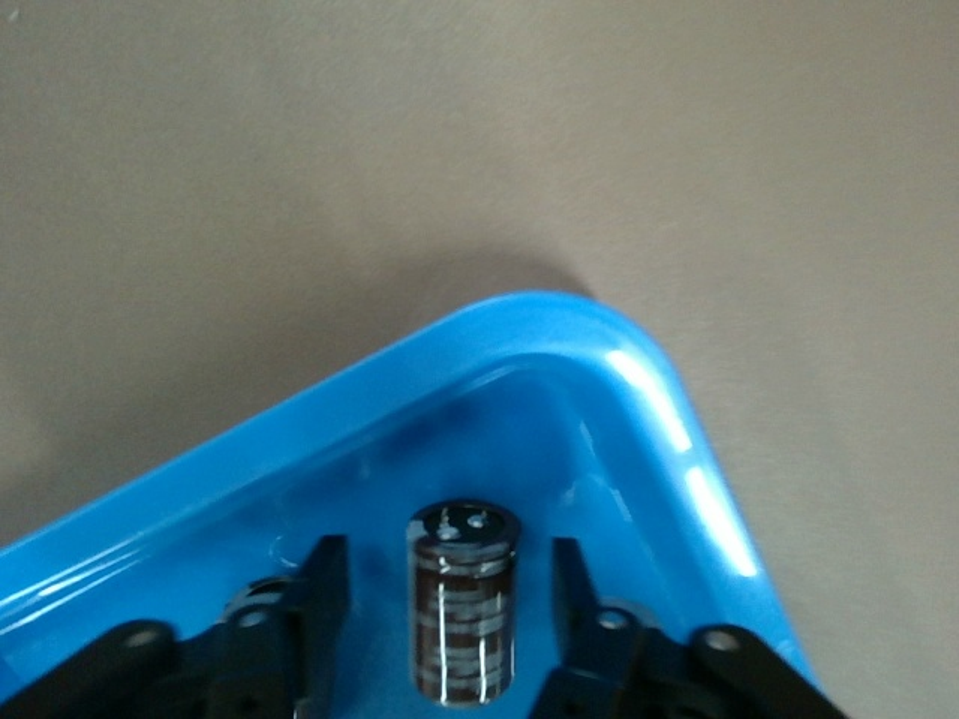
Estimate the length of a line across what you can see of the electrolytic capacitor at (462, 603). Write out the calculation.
Physical span ≈ 2.5 cm
Opposite edges: (411, 603), (514, 603)
Span in pixels = 514 − 411 = 103 px
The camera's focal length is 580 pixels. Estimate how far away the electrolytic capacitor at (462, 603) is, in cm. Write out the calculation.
Depth = focal length × physical span ÷ span in pixels = 580 × 2.5 ÷ 103 = 14.1 cm
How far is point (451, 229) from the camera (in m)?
0.151
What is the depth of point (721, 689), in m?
0.096
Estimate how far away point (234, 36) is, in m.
0.140
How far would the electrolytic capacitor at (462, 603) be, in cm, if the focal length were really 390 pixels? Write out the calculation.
Depth = focal length × physical span ÷ span in pixels = 390 × 2.5 ÷ 103 = 9.5 cm
